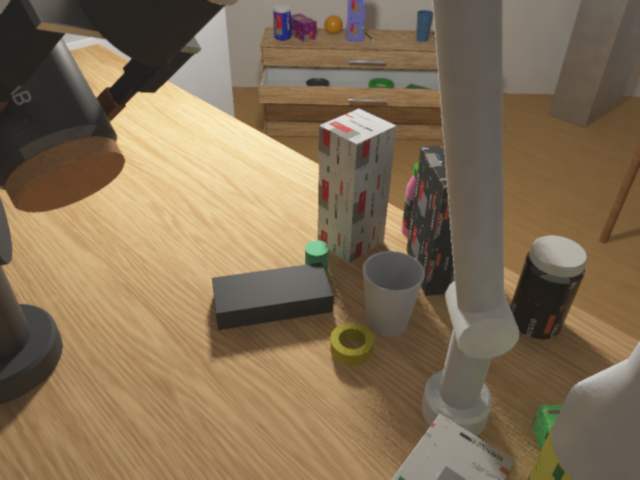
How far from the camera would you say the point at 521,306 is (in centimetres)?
66.4

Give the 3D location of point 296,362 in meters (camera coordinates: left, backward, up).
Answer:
(0.027, -0.648, -0.143)

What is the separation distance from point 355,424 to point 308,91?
1.797 m

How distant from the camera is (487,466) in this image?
0.478 metres

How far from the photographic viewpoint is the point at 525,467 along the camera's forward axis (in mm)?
549

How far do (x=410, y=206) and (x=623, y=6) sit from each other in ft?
6.904

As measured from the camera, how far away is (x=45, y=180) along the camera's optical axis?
0.344 meters

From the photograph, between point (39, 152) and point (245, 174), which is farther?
point (245, 174)

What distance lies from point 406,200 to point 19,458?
565 millimetres

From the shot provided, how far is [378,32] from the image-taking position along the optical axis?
2437mm

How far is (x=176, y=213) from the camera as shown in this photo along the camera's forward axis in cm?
87.6

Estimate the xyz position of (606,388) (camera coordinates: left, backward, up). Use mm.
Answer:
(-184, -357, -96)

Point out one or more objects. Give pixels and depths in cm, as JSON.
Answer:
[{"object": "cylinder", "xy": [317, 253], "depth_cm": 74.0}]

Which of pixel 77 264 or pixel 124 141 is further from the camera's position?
pixel 124 141

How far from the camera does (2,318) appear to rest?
576 mm

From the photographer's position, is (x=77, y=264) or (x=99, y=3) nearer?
(x=99, y=3)

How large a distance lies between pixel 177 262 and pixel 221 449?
0.304 metres

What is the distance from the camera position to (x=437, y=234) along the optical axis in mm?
672
